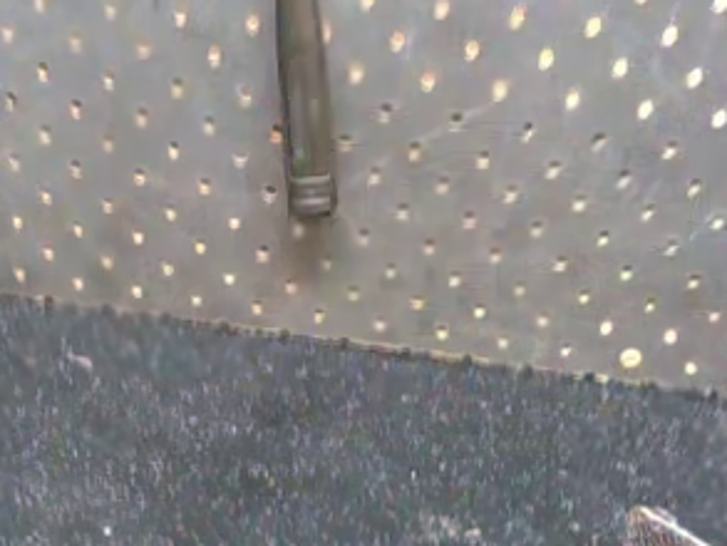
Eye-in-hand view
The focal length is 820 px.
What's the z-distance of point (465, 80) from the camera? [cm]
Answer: That's 29.4cm.
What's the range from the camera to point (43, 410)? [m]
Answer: Close to 0.289m.
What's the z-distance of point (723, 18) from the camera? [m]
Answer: About 0.285m from the camera.
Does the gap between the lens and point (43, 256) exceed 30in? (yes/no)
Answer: No.
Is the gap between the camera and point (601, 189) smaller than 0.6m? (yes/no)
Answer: Yes.
